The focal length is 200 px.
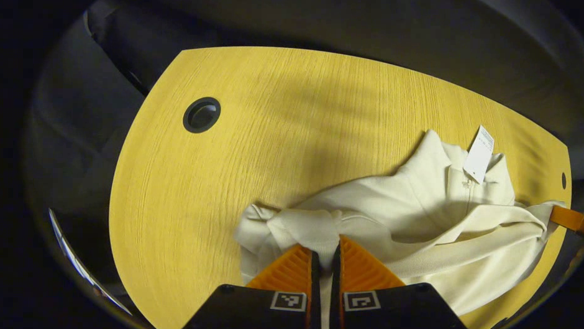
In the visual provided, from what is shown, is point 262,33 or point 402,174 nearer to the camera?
point 402,174

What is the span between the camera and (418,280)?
0.14 meters

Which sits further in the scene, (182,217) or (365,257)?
(182,217)

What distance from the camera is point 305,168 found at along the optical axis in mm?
196

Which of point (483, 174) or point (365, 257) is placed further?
point (483, 174)

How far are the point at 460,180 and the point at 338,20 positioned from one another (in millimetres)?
265

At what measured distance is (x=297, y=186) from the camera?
19.1 cm

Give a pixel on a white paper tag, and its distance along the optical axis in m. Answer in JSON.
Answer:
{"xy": [479, 154], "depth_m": 0.170}

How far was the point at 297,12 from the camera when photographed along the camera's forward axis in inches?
7.29

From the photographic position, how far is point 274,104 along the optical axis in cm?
22.1

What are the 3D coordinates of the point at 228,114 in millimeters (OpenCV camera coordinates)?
(-78, -66, 224)

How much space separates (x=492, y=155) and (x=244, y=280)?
351 millimetres

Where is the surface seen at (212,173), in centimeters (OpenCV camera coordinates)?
(-8.7, 1.1, 20.6)

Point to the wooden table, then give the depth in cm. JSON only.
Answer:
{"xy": [281, 115], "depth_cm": 21.6}

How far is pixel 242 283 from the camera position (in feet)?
0.55

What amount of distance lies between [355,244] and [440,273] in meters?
0.14

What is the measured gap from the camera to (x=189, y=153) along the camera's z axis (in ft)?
0.71

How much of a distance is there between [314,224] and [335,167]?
0.08 metres

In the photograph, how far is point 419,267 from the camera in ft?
0.42

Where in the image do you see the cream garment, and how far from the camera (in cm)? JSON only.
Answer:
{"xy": [430, 221], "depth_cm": 15.7}
